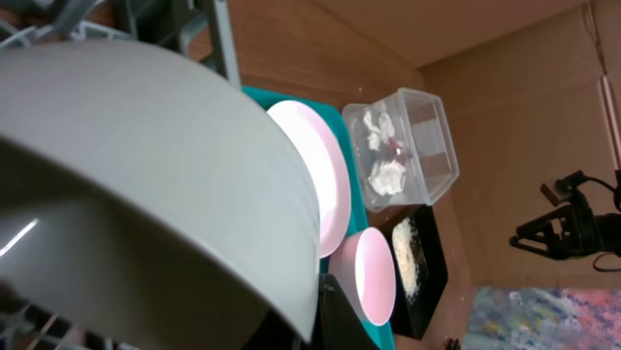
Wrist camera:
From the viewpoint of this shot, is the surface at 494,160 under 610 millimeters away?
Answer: no
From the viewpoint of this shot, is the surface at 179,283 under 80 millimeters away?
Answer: no
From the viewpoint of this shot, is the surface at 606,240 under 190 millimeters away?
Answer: no
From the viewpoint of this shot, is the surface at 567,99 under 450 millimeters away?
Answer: no
